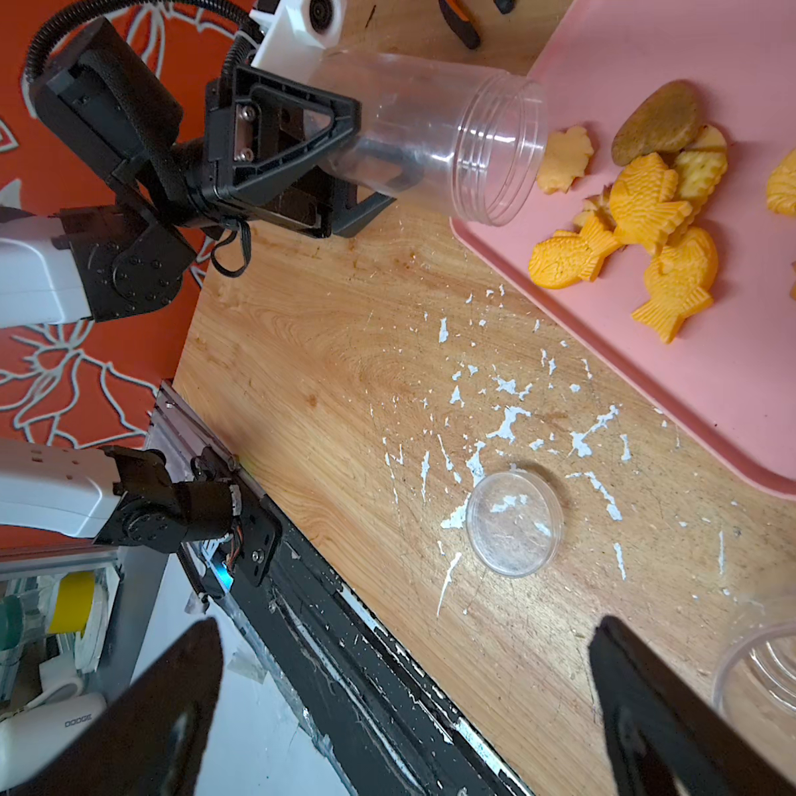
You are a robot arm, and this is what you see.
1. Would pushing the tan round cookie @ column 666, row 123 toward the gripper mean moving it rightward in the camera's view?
no
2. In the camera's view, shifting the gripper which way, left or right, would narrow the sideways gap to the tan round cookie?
right
